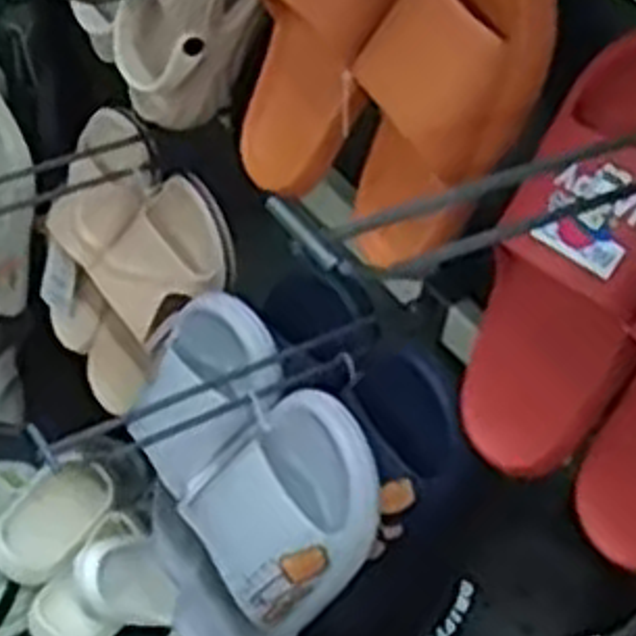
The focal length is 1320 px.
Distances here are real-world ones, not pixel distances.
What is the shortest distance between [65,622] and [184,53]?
2.638 feet

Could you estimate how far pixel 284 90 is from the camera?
0.95 metres

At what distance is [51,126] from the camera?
1.30 meters

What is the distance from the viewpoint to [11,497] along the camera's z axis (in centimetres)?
165.6

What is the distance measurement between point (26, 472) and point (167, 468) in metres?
0.80

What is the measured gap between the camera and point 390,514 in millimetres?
981

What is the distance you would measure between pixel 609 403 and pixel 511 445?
6.5 centimetres

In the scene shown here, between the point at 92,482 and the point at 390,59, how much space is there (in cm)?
92.7

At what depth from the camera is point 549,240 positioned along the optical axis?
0.71 m

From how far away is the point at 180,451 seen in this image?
0.99 m

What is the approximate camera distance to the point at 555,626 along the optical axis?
0.89m

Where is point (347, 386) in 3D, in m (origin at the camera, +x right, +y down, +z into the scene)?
(0.022, 0.053, 1.028)

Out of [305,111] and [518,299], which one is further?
[305,111]

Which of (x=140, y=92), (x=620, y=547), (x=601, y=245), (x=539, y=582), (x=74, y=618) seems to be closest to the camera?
(x=601, y=245)

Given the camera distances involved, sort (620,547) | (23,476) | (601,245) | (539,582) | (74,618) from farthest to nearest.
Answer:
(23,476)
(74,618)
(539,582)
(620,547)
(601,245)

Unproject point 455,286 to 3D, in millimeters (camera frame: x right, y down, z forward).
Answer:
(105, -24, 1031)

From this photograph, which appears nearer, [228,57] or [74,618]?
[228,57]

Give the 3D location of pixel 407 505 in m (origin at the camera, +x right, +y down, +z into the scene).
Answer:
(0.064, 0.136, 0.975)

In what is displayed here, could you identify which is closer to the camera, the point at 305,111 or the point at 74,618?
the point at 305,111

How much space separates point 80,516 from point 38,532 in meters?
0.06

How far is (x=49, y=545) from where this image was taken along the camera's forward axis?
5.364ft

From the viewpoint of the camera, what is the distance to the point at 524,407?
0.81 m

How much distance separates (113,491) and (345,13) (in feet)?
3.07
